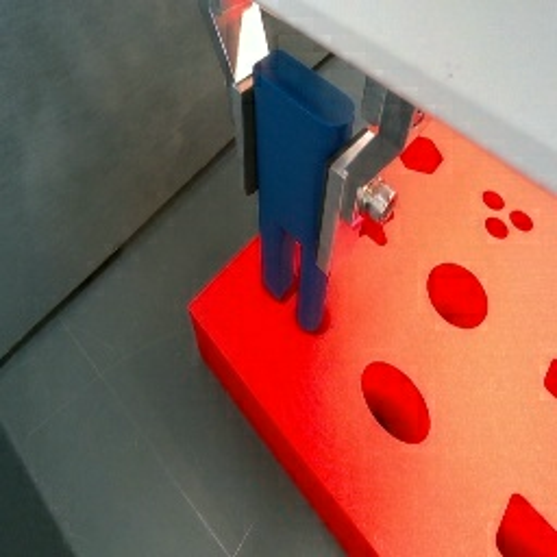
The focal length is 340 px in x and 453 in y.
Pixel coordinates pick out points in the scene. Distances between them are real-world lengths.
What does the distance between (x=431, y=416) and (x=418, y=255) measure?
78 millimetres

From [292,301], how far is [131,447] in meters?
0.120

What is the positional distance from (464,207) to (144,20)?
26.8 cm

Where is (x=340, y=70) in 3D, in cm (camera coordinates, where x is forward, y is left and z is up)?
(39.4, -8.0, 18.3)

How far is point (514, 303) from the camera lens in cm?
20.0

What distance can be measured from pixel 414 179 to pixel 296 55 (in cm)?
19.2

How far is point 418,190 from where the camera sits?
0.239m

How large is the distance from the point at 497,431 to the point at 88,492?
22.4 cm

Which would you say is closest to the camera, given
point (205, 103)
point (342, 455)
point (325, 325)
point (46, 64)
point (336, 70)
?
point (342, 455)

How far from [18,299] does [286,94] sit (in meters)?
0.220

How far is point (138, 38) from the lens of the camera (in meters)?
0.271

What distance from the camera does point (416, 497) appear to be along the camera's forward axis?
0.154m

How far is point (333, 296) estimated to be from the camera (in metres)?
0.200

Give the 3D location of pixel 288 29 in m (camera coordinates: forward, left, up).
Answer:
(0.358, -0.017, 0.199)

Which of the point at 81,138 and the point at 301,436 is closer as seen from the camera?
the point at 301,436

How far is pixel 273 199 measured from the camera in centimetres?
14.8

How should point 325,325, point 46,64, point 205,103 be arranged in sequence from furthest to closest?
1. point 205,103
2. point 46,64
3. point 325,325

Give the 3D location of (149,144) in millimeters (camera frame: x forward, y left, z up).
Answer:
(279, 101, 84)

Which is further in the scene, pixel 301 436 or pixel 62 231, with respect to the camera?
pixel 62 231

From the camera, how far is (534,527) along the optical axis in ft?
0.513

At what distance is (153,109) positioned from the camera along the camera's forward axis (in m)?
0.280

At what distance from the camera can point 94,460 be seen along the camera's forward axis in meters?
0.205

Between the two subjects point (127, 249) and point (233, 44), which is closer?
point (233, 44)
